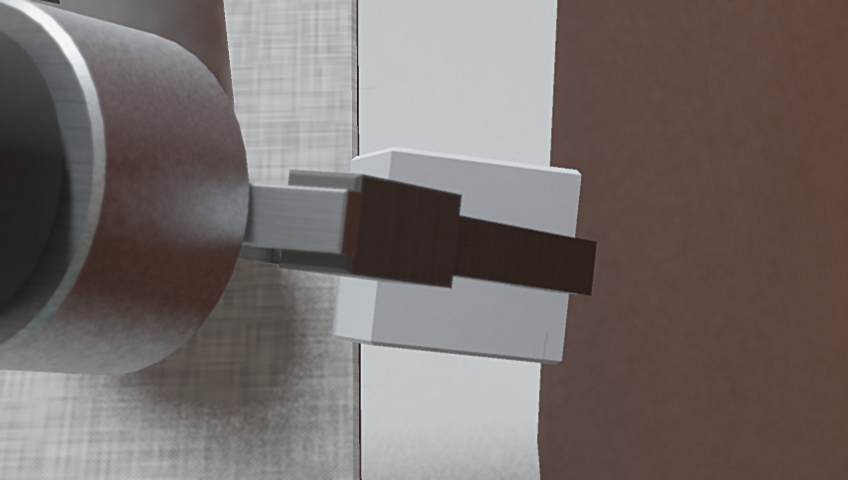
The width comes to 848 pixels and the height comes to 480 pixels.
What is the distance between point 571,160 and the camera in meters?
1.164

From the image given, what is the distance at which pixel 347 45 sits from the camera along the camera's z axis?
811mm

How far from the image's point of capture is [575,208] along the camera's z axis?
20.29 inches

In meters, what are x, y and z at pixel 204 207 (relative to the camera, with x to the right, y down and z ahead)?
(-0.042, -0.006, 0.392)

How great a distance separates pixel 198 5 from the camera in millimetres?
665

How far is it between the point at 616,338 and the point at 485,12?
3.219ft

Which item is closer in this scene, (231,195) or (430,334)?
(231,195)

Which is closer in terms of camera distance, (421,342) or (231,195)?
(231,195)

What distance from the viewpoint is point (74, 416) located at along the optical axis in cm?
68.2

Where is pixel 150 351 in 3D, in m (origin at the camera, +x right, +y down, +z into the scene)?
(-0.054, 0.022, 0.405)

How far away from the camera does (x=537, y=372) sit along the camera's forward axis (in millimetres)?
1588

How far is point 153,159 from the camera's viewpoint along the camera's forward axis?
1.246 ft

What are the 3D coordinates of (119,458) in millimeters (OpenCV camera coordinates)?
(-99, 71, 669)

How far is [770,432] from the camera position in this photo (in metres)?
0.550

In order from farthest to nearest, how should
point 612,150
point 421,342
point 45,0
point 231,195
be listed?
point 612,150 → point 45,0 → point 421,342 → point 231,195

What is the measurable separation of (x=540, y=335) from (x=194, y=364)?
0.702ft

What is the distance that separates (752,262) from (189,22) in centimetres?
20.6

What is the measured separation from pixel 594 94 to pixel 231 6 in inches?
9.82

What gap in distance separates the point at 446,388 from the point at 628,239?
70.9cm

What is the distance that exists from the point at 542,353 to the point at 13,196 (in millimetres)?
188

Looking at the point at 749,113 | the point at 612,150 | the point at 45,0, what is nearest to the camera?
the point at 749,113

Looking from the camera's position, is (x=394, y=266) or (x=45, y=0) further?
(x=45, y=0)

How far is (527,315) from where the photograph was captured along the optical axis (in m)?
0.512
